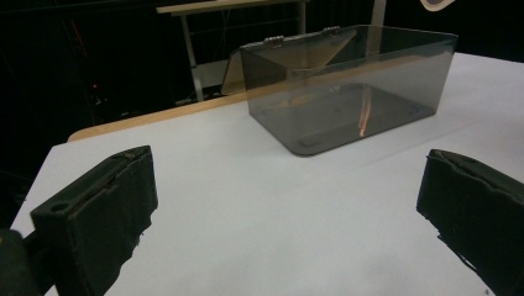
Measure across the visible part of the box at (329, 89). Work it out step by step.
Physical size: about 25.7 cm
Opposite edges: (249, 103), (447, 69)
Apparent size = sqrt((447 - 249)^2 + (103 - 69)^2) = 201 px
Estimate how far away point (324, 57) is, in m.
0.447
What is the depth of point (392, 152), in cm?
29.6
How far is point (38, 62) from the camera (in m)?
1.110
